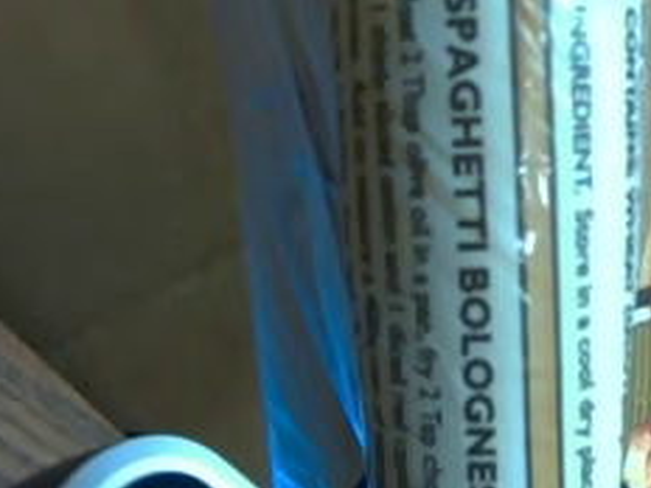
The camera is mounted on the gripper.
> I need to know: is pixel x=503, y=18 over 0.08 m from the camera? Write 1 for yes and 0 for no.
0
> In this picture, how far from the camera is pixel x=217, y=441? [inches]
around 11.9 in
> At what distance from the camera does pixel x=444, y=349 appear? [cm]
around 6.0 cm
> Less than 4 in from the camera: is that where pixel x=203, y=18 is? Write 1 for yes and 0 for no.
0
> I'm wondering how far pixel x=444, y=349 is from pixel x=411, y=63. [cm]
around 1.9 cm
